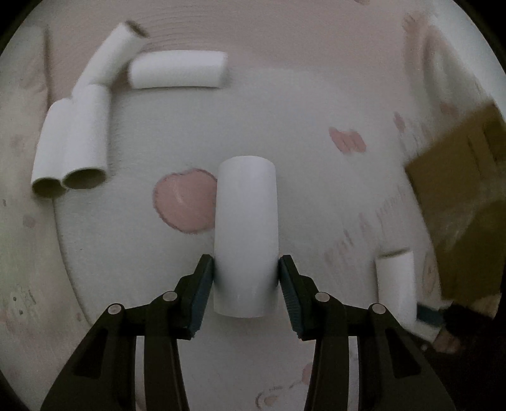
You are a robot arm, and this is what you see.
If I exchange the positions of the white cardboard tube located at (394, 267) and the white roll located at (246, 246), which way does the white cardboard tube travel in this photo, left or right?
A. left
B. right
A.
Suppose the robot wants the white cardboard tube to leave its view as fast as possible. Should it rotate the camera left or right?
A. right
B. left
B.
